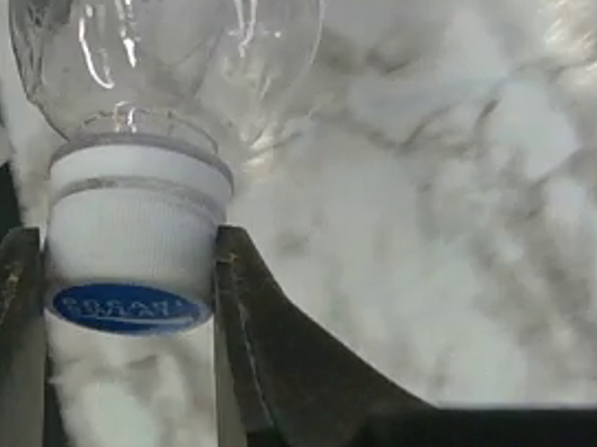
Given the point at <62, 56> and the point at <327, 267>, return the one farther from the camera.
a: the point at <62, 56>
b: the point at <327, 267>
b
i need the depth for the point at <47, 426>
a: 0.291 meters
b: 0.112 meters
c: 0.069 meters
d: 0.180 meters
b
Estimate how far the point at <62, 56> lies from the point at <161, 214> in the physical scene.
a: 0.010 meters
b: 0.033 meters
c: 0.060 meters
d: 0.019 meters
b
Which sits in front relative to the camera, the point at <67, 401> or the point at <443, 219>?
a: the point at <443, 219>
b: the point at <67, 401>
a
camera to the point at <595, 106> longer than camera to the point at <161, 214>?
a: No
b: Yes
b
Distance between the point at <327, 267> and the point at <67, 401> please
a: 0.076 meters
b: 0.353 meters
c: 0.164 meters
c
